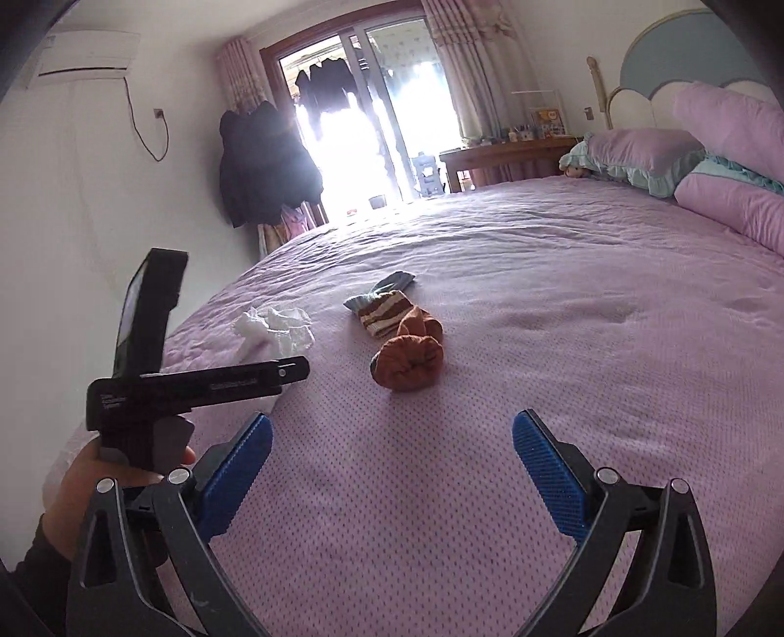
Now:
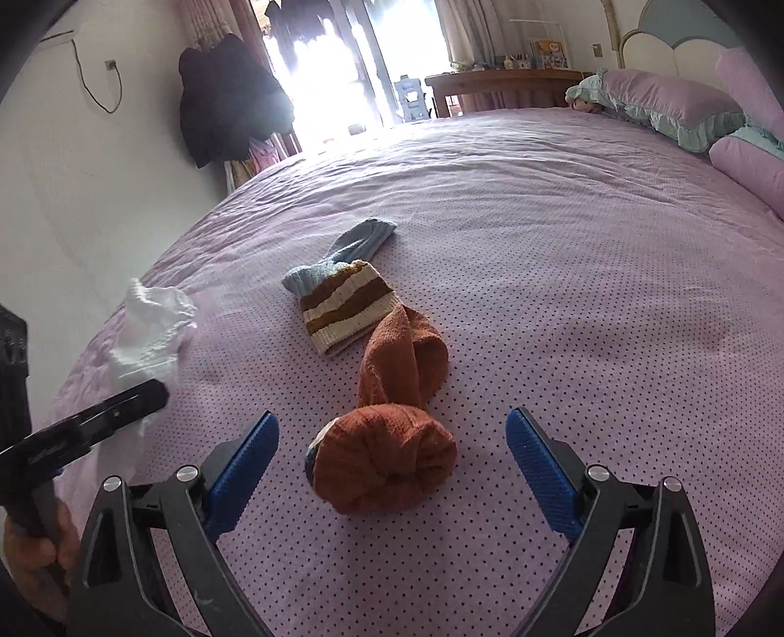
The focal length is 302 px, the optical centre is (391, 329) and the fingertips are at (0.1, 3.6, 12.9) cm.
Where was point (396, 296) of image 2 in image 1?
[415, 305]
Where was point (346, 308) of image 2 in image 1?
[386, 314]
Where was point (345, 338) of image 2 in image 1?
[386, 327]
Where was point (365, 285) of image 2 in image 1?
[398, 302]
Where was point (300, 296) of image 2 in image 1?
[357, 309]
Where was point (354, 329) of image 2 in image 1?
[391, 323]
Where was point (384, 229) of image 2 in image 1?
[407, 277]
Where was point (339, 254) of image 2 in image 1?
[379, 290]
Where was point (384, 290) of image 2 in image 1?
[408, 305]
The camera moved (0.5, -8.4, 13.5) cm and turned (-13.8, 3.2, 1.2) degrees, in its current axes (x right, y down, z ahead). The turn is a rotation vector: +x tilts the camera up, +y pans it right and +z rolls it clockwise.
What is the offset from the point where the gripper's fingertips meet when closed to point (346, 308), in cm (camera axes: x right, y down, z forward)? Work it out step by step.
Match in image 1: (386, 314)
Lens distortion: small
With the camera's turn undone = (386, 314) rotated by (13.8, -3.2, -1.2) degrees = (367, 239)
Shift in y = 239 - 308 = -69 px
Pixels from centre = 239 - 329 = -90 px
Depth = (focal length * move down - pixels from centre * move ahead) / shift = (302 * (-8.4) - (-90) * 13.5) / (-69) = (-2536.8 - (-1215)) / (-69) = -1321.8 / (-69) = 19.2 cm
Right of the camera = (x - centre x) * depth / focal length = (346 - 391) * 19.2 / 302 = -2.9 cm
Down from the camera = (y - centre y) * depth / focal length = (308 - 329) * 19.2 / 302 = -1.3 cm
From the fingertips = (right, down, depth) - fingertips = (-2.9, -1.3, 19.2) - (0.1, 3.6, 12.9) = (-3.0, -4.9, 6.3) cm
Between the fingers? no
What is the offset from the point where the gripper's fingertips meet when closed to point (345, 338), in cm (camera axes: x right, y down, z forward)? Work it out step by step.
Match in image 1: (386, 327)
Lens distortion: small
With the camera's turn undone = (386, 327) rotated by (13.8, -3.2, -1.2) degrees = (368, 253)
Shift in y = 253 - 338 = -85 px
Pixels from centre = 253 - 329 = -76 px
Depth = (focal length * move down - pixels from centre * move ahead) / shift = (302 * (-8.4) - (-76) * 13.5) / (-85) = (-2536.8 - (-1026)) / (-85) = -1510.8 / (-85) = 17.8 cm
Right of the camera = (x - centre x) * depth / focal length = (345 - 391) * 17.8 / 302 = -2.7 cm
Down from the camera = (y - centre y) * depth / focal length = (338 - 329) * 17.8 / 302 = 0.5 cm
From the fingertips = (right, down, depth) - fingertips = (-2.7, 0.5, 17.8) - (0.1, 3.6, 12.9) = (-2.8, -3.1, 4.9) cm
Between the fingers? no
